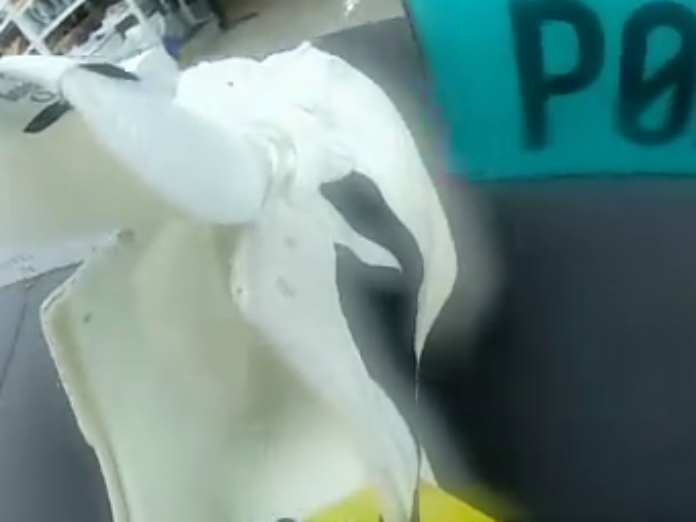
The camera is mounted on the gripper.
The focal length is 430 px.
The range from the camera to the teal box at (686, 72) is 16.6 cm.
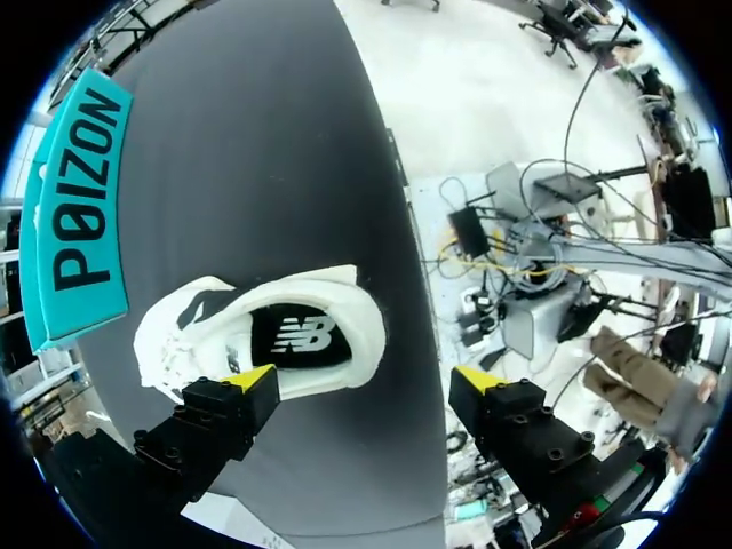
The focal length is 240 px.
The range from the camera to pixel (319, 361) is 19.2 cm.
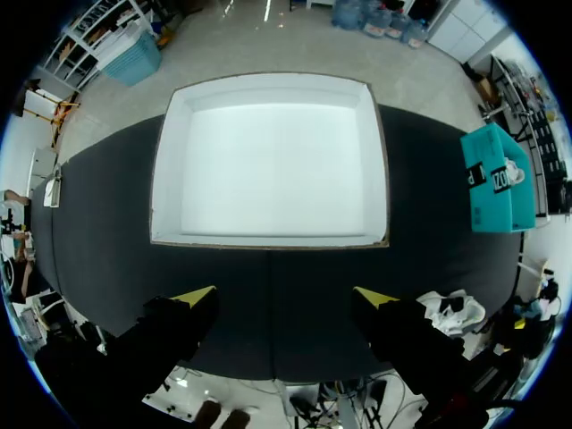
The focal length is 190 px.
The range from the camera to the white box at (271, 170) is 34.9 cm.
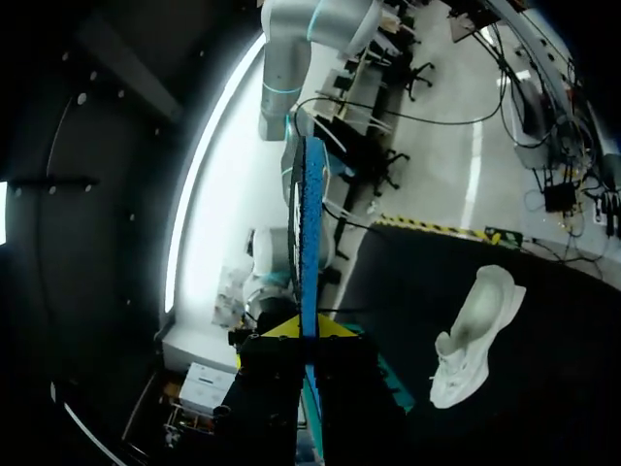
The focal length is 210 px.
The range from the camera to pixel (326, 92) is 267.0 cm.
